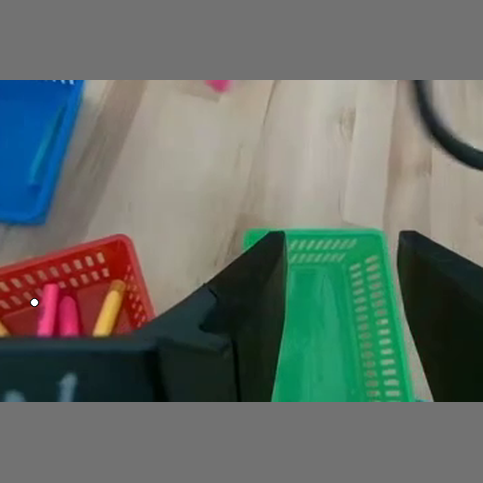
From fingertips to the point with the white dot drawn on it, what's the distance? 27.9 cm
